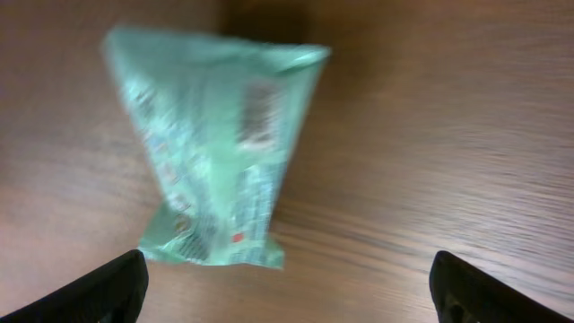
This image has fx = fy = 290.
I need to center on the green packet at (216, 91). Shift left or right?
left
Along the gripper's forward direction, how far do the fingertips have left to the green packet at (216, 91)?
0.024 meters
